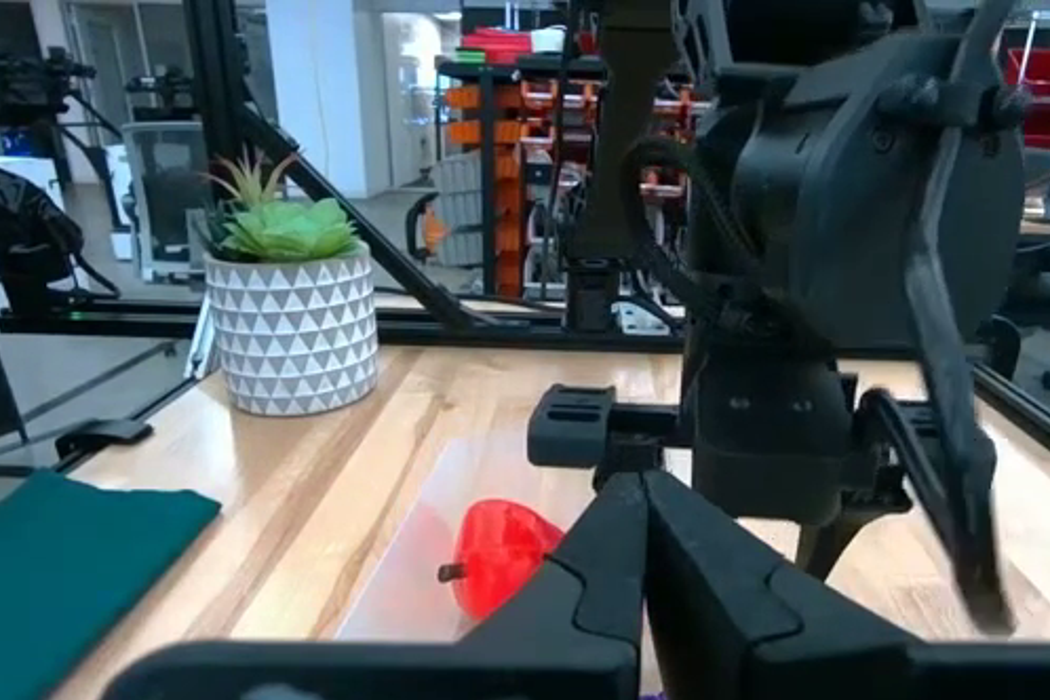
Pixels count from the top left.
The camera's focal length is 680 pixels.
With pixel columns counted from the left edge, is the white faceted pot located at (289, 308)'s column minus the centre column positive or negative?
negative
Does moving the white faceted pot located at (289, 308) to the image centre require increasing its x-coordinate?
yes
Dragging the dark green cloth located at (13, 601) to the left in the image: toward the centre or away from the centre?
away from the centre
